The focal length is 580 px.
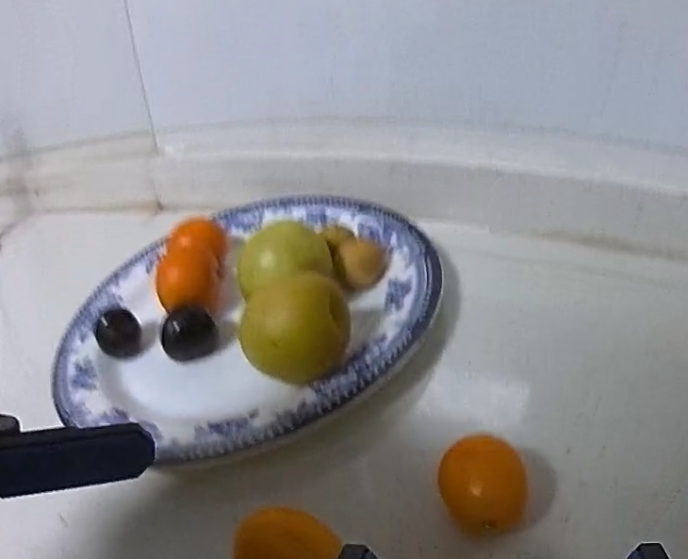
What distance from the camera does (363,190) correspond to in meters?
0.38

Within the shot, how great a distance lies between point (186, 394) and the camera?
26.9 cm

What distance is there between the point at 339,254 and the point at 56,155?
14.83 inches

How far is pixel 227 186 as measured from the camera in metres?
0.43

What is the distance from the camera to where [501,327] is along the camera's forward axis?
0.893ft

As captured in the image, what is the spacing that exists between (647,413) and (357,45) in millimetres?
264

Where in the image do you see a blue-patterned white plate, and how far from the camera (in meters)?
(400,243), 0.326 meters

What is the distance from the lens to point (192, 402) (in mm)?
264

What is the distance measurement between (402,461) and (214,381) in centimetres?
10.5

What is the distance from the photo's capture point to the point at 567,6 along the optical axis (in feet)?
0.88

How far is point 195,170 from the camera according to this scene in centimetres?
43.4

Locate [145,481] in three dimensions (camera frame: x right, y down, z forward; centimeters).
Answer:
(-9.0, 8.1, 23.3)

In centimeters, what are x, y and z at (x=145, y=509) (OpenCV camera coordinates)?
(-8.8, 8.9, 22.1)

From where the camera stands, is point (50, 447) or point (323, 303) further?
point (323, 303)

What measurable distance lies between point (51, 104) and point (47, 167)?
2.63 inches

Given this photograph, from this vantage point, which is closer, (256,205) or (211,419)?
(211,419)

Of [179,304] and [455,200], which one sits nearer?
[179,304]

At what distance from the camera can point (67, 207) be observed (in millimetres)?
530
